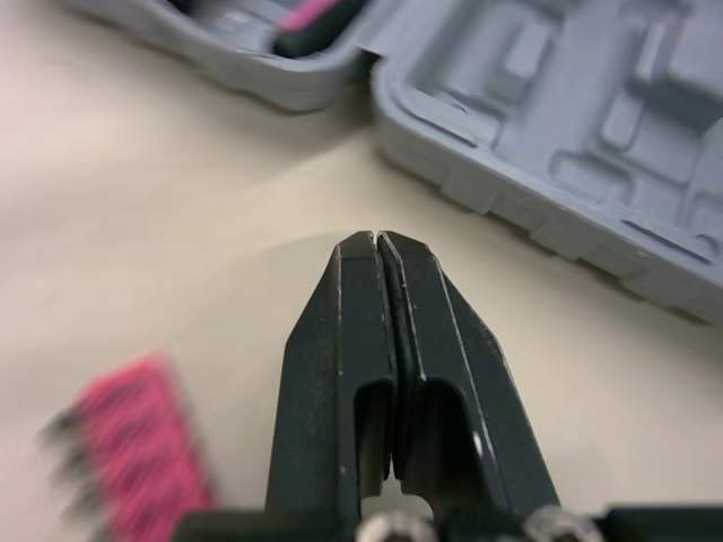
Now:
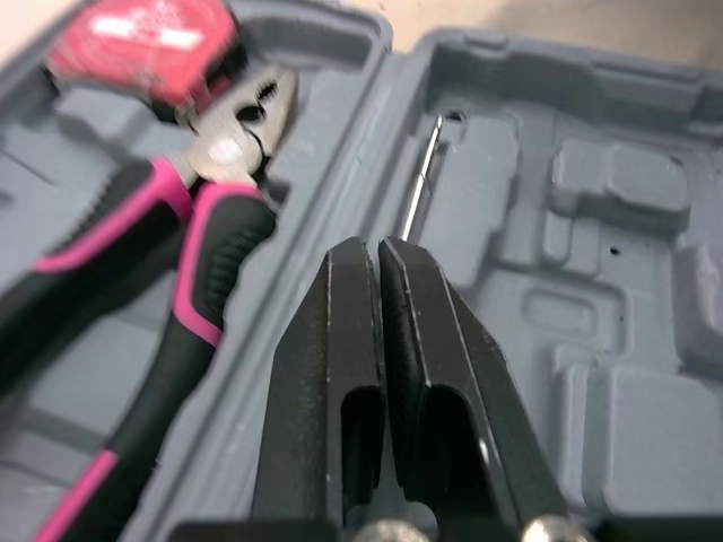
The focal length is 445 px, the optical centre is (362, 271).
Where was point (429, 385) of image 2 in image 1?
on the gripper
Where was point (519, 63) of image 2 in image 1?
out of view
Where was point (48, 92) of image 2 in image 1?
out of view
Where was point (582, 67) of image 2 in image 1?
out of view
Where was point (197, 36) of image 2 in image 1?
out of view
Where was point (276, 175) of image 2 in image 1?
out of view
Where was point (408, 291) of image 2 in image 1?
on the gripper
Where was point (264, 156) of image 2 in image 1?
out of view
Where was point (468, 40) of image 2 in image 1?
out of view
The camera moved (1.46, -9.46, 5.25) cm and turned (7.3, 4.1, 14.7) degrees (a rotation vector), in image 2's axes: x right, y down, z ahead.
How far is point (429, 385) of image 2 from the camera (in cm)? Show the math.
In image 1: it moves with the camera, so can't triangulate
Depth ≈ 5.9 cm
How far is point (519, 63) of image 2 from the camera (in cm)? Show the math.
In image 1: out of view, so can't triangulate
Depth ≈ 14.5 cm
